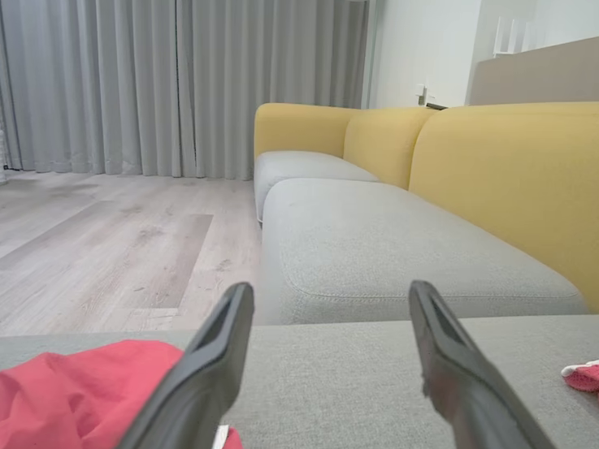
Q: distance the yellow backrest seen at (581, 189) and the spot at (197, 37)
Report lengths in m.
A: 3.233m
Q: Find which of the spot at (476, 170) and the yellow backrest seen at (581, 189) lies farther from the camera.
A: The spot at (476, 170)
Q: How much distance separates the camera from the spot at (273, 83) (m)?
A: 3.493m
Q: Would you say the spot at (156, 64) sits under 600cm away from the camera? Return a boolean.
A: True
